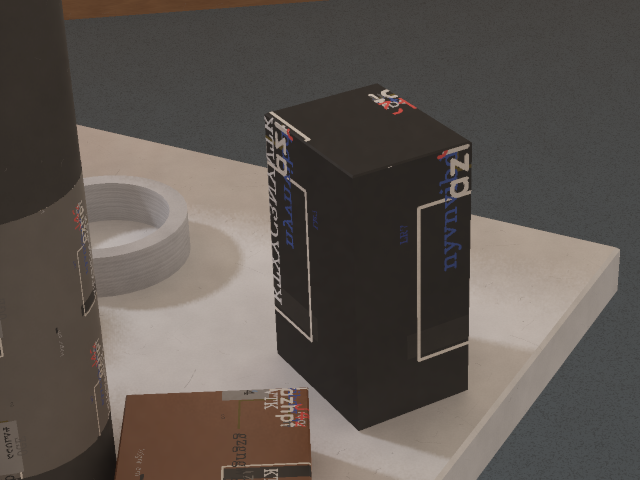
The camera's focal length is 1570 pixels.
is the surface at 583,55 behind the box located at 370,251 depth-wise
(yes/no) yes
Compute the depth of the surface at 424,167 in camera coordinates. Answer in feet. approximately 2 ft
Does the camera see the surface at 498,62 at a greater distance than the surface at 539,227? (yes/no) yes
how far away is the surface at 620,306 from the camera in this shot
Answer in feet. approximately 8 ft
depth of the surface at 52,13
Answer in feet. approximately 2 ft
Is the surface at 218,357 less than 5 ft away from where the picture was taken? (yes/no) yes
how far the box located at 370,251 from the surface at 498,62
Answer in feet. approximately 9 ft
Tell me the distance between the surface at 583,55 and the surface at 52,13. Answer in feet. approximately 9 ft
